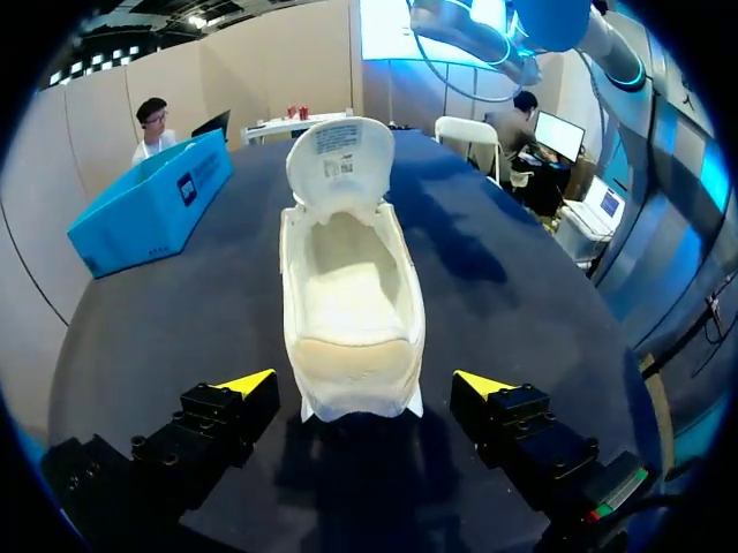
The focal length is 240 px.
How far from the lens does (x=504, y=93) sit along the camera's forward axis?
137.5 cm

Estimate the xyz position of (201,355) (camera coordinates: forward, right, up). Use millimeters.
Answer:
(201, -170, -75)

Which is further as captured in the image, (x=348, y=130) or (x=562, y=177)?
(x=562, y=177)

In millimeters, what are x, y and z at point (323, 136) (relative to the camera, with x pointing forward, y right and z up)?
(120, -25, 83)

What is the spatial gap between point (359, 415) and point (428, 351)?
0.084 meters

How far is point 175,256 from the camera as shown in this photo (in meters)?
0.311

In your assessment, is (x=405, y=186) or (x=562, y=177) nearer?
(x=405, y=186)

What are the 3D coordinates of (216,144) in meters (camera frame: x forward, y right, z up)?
(0.436, -0.363, 0.333)

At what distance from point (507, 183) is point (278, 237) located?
2002 millimetres

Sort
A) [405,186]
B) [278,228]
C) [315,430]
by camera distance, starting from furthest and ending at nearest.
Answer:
[405,186] → [278,228] → [315,430]

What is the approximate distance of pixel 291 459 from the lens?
0.144 meters

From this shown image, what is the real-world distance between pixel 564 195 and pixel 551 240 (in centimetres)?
231.1

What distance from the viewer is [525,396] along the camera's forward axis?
64 millimetres

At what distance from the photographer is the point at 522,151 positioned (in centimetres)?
154.6

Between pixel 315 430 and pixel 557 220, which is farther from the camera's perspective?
pixel 557 220

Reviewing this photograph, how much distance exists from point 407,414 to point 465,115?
2045mm

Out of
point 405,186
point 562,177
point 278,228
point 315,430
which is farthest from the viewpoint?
point 562,177

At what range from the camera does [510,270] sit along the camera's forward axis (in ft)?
0.929

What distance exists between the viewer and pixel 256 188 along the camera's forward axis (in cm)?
45.9

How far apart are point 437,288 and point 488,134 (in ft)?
5.062

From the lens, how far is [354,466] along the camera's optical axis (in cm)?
14.3

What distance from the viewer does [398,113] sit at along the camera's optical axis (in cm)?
168.6

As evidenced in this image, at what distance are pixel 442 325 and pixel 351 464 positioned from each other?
0.153m
